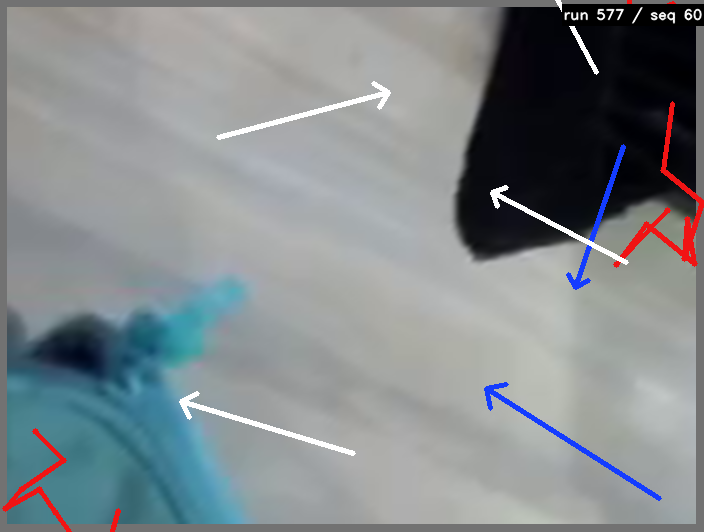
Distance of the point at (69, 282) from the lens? 36.3 cm
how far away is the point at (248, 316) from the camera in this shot 39.8 cm
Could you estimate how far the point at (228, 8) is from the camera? 43.1 cm
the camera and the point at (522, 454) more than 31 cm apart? yes
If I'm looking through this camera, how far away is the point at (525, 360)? 46.5 cm
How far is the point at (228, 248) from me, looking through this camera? 40.1 cm
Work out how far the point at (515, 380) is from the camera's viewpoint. 45.9 cm
